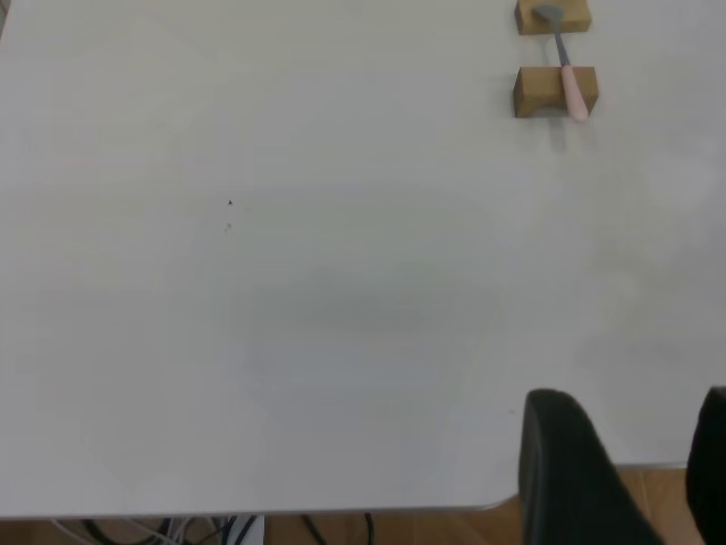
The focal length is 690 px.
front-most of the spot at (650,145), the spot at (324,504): The spot at (324,504)
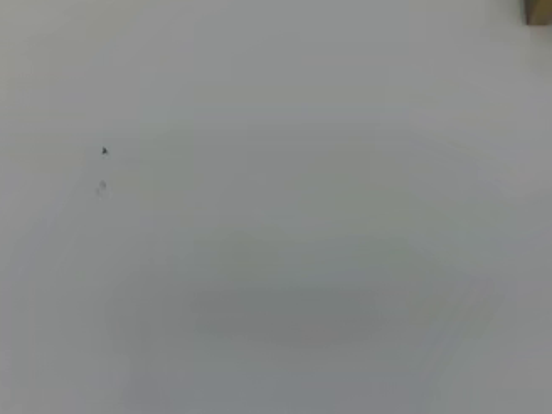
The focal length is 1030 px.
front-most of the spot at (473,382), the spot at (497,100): The spot at (473,382)
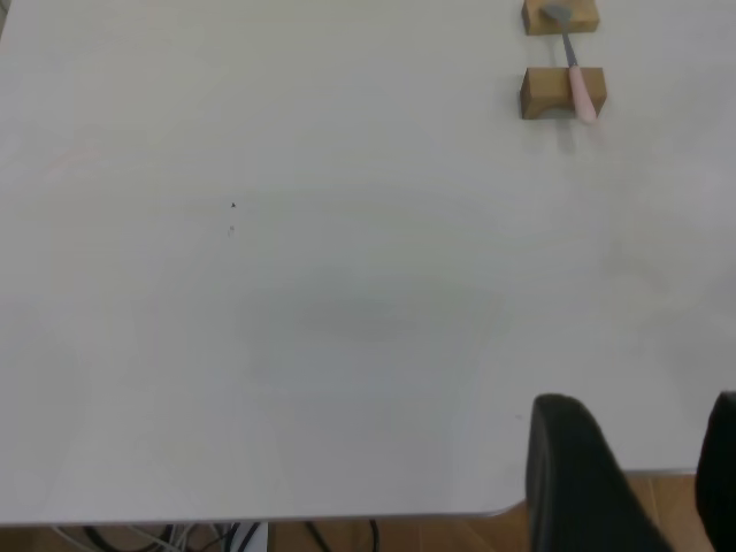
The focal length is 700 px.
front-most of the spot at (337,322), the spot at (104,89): The spot at (337,322)
